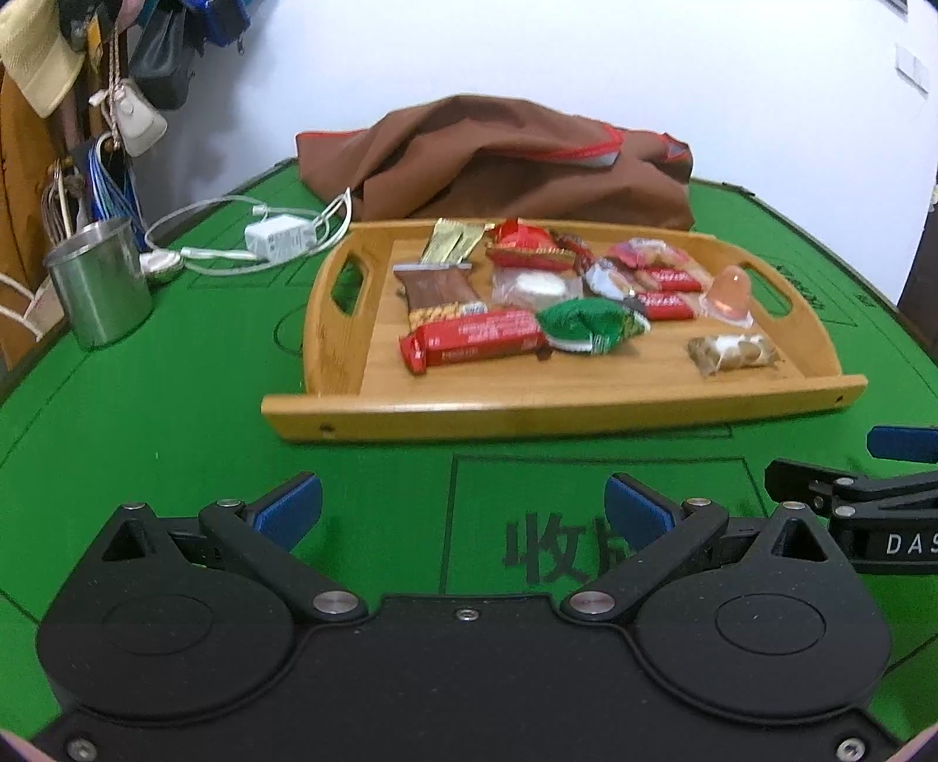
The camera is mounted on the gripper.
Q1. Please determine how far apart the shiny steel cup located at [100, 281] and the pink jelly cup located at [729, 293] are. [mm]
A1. 496 mm.

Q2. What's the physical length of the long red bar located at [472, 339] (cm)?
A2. 7.9 cm.

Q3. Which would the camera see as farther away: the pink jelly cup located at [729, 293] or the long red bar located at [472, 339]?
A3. The pink jelly cup.

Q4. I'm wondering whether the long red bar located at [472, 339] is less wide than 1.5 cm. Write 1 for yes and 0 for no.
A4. 0

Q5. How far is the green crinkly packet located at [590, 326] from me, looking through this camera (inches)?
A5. 9.5 in.

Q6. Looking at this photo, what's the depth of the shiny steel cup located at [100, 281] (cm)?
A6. 25.3 cm.

